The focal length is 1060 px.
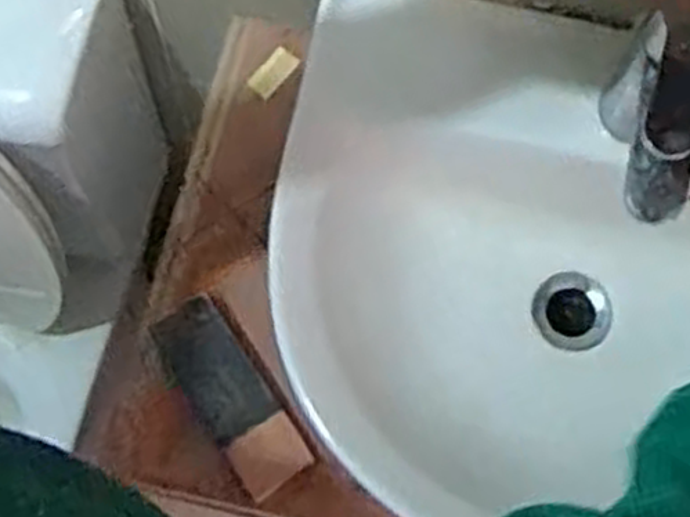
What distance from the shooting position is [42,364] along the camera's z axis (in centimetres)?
110.3

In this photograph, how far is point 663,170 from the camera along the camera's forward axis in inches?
24.78

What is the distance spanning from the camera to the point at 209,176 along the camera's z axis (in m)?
0.846

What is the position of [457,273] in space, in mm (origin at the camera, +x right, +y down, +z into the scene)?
(91, 12, 863)

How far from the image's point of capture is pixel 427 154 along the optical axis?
766 millimetres

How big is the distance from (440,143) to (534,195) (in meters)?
0.131

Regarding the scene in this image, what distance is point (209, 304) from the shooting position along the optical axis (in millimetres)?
777

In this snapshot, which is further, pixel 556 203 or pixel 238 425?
pixel 556 203

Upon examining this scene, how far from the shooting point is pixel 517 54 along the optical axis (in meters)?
0.753

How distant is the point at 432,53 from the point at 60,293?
0.504 meters

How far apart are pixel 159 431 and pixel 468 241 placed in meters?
0.289

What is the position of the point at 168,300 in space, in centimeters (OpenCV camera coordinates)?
(-13.7, 3.3, 82.3)

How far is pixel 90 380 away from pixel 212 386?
37.4 cm

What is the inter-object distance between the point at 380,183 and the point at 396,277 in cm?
11.9

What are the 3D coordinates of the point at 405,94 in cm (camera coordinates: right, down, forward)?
(4.3, -11.7, 75.4)

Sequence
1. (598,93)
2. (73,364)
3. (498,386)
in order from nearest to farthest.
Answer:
(598,93), (498,386), (73,364)

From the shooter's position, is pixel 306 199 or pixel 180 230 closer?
pixel 306 199

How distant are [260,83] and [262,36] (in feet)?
0.136

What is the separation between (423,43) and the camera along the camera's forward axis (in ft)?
2.473

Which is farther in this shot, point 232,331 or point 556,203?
point 556,203

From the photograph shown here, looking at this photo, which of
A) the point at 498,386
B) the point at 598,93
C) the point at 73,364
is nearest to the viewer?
the point at 598,93

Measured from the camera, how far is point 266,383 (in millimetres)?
758

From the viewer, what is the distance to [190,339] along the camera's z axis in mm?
772
